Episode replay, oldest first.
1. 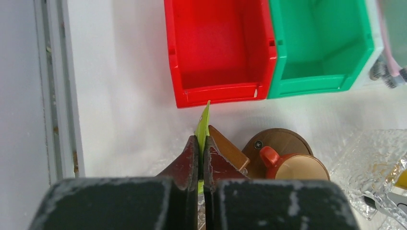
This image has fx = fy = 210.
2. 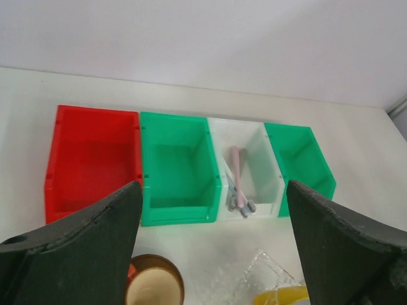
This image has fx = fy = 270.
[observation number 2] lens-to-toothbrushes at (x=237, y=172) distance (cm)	50
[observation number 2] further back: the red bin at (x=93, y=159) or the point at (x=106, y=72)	point at (x=106, y=72)
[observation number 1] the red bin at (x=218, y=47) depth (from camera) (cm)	31
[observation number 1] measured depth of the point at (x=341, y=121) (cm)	31
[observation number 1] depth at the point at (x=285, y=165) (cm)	22
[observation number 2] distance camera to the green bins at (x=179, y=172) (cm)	51
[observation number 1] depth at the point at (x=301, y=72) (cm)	31
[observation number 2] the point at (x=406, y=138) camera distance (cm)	88
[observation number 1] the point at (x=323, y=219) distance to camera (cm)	3
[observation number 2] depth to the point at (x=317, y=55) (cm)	65
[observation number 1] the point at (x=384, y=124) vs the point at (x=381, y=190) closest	point at (x=381, y=190)
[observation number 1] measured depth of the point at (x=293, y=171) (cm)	22
